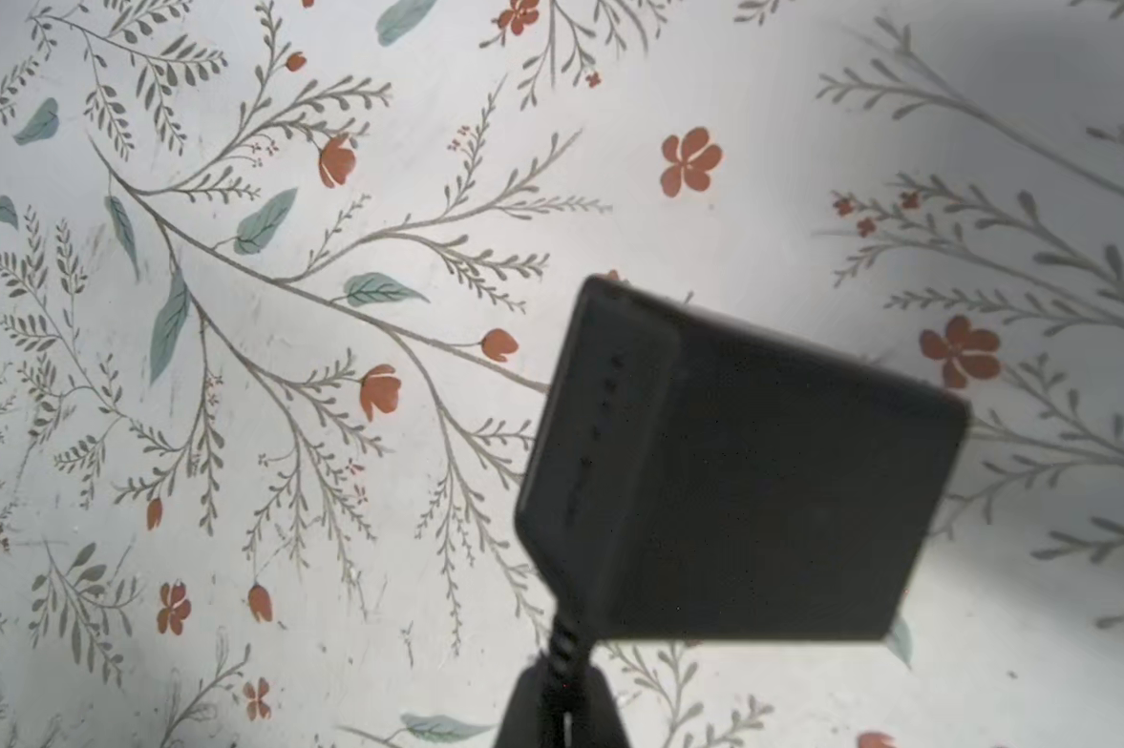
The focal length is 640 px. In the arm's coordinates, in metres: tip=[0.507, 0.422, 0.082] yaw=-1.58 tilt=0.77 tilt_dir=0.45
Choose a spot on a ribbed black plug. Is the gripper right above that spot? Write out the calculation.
Ribbed black plug: at (565, 637)
Where the gripper would land: (665, 614)
Gap right in the image ≈ 0.008 m (as if seen from straight overhead; perspective puts the point's pixel left of the landing spot)
Gap up in the image ≈ 0.012 m (as if seen from straight overhead; perspective puts the point's pixel below the landing spot)
Image right, in the arm's axes = (cos(yaw), sin(yaw)) = (cos(-1.58), sin(-1.58)) = (-0.009, -1.000)
Image up, in the arm's axes = (-sin(yaw), cos(yaw)) = (1.000, -0.009)
Move = gap right × image right + gap up × image up = 0.008 × (-0.009, -1.000) + 0.012 × (1.000, -0.009) = (0.012, -0.008) m
New position = tip + move = (0.507, 0.422) + (0.012, -0.008) = (0.519, 0.414) m
Length of the move = √(0.012² + (-0.008)²) = 0.014 m
Lined up (within 0.02 m)? 0.014 < 0.02, so yes
